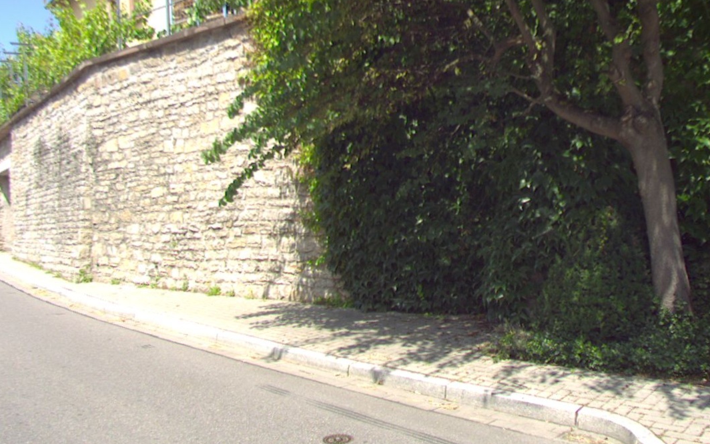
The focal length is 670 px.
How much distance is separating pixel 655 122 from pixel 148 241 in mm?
8772

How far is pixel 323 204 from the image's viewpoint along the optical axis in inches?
348

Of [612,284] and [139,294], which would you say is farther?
[139,294]

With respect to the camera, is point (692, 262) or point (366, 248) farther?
point (366, 248)

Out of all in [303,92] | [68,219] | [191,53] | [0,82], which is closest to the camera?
[303,92]

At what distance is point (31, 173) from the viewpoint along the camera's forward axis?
16.9 meters

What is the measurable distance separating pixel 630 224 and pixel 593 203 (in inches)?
15.2

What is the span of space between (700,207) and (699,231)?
23 centimetres

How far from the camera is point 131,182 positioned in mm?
12005

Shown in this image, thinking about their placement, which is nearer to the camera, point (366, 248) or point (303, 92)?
point (303, 92)

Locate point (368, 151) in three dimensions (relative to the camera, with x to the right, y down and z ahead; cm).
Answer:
(17, -82, 801)

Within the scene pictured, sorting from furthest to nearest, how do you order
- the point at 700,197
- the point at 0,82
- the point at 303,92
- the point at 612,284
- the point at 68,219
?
the point at 0,82, the point at 68,219, the point at 303,92, the point at 700,197, the point at 612,284

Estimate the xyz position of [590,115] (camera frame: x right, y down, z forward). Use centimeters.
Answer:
(204, -89, 556)

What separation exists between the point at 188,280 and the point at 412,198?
497 cm

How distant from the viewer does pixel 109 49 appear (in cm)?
1430

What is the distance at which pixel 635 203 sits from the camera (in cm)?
591

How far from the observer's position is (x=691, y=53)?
627 cm

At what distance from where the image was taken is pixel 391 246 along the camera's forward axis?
7.97m

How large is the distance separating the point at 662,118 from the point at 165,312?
686cm

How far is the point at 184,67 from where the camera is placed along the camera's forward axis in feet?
35.7

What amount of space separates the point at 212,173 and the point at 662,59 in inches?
277

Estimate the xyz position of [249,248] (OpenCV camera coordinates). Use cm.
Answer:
(-150, 36, 987)

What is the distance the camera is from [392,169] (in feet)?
26.5
